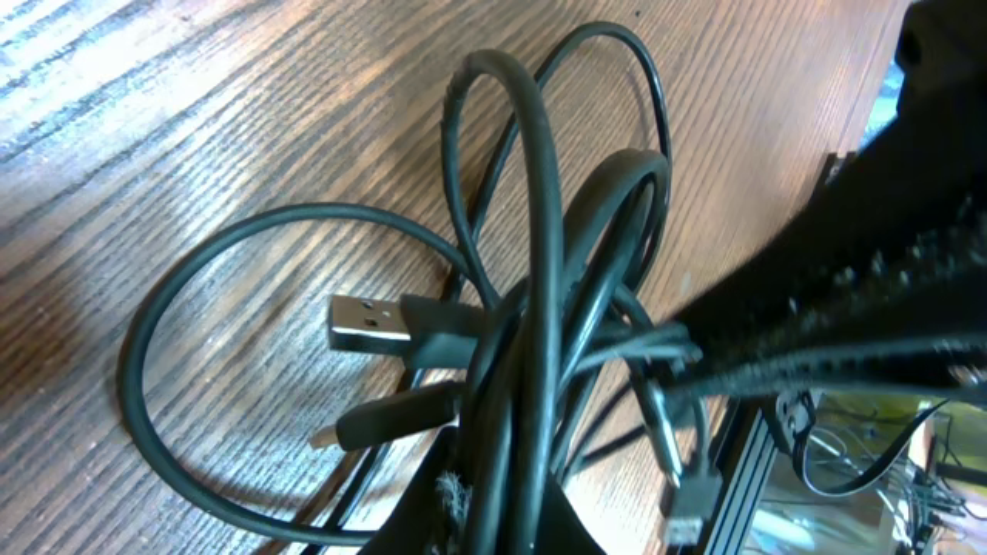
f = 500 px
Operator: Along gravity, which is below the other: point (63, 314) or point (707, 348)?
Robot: Point (63, 314)
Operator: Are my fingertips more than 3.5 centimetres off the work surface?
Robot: Yes
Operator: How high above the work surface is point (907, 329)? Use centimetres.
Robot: Around 11.5 centimetres
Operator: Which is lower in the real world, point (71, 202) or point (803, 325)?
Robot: Point (71, 202)
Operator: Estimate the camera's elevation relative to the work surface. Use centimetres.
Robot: Around 12.9 centimetres
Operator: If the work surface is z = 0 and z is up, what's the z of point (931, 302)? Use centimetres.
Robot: Around 11.8 centimetres
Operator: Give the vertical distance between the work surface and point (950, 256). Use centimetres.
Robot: Around 12.0 centimetres
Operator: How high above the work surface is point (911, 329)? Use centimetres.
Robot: Around 11.6 centimetres
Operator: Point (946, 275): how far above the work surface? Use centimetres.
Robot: Around 11.9 centimetres
